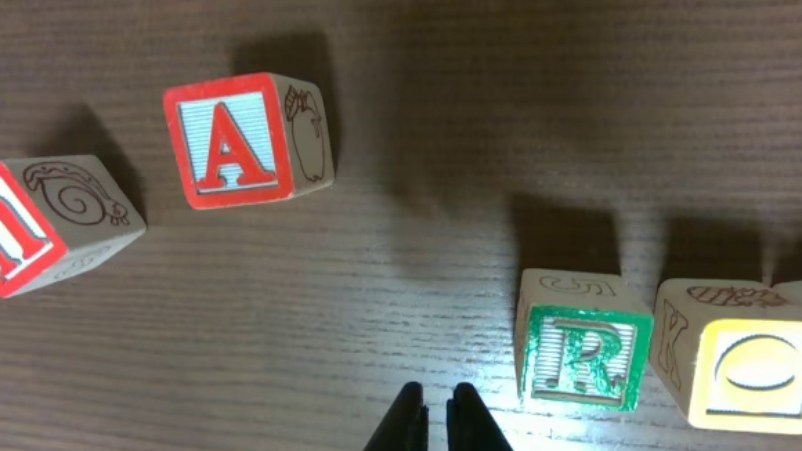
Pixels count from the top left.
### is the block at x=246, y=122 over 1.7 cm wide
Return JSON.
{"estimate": true}

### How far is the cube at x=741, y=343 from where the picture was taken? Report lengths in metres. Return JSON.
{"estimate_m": 0.106}

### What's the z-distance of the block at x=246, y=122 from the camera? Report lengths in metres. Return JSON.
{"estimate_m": 0.107}

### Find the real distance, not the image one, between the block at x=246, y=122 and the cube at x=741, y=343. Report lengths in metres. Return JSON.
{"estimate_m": 0.129}

